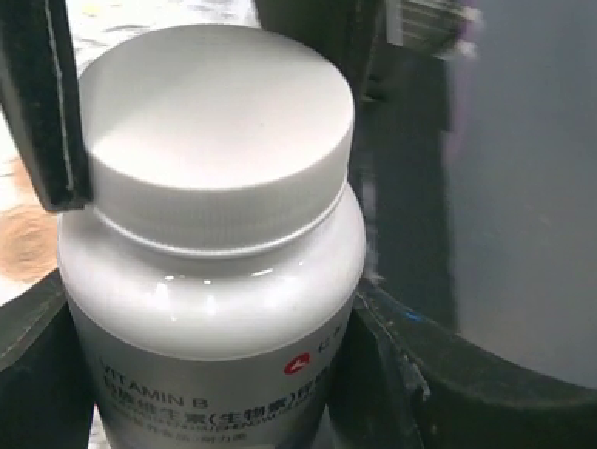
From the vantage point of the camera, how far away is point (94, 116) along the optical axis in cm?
7.6

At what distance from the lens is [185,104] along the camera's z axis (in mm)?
79

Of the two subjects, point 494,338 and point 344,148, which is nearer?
point 344,148

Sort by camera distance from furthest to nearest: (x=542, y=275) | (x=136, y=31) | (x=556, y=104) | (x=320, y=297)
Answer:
(x=556, y=104) > (x=542, y=275) > (x=136, y=31) > (x=320, y=297)

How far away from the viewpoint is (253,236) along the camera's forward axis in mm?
76

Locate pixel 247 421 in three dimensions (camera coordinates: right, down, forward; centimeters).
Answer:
(-0.8, 3.1, 9.8)

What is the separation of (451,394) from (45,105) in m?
0.056

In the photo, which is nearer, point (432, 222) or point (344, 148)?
point (344, 148)

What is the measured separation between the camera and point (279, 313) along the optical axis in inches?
3.32

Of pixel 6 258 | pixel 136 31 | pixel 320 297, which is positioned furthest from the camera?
pixel 136 31

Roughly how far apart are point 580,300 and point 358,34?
0.363 metres

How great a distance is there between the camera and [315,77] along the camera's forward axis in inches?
3.37

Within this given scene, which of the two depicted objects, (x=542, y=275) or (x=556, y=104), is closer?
(x=542, y=275)

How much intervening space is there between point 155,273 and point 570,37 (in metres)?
0.524

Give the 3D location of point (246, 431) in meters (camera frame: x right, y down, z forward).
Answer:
(-0.009, 0.034, 0.100)

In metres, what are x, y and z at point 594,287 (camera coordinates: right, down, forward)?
(0.186, 0.039, 0.412)

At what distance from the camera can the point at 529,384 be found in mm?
75

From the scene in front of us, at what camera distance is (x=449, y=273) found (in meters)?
0.374

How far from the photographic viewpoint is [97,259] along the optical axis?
0.274 feet

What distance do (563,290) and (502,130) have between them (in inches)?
4.63

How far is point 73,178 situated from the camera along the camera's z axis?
0.240ft

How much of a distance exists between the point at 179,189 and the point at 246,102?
18 millimetres

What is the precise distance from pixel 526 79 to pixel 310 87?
439 millimetres
